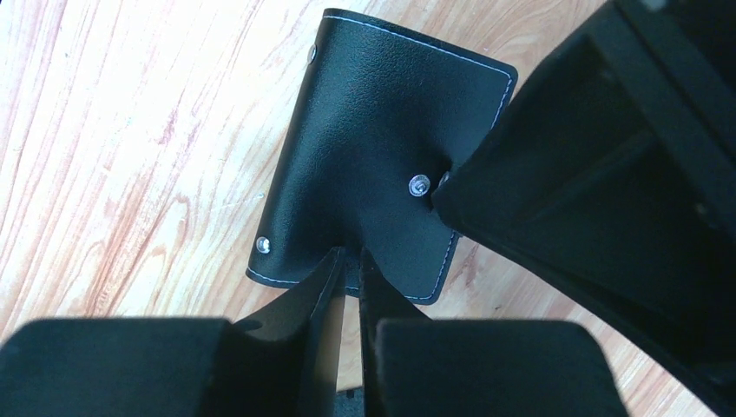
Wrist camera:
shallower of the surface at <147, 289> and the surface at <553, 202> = surface at <553, 202>
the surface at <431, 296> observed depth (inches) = 6.5
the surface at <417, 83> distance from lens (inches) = 5.2
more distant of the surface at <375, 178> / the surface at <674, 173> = surface at <375, 178>
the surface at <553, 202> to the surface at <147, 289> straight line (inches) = 6.1
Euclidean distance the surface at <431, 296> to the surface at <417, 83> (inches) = 3.5
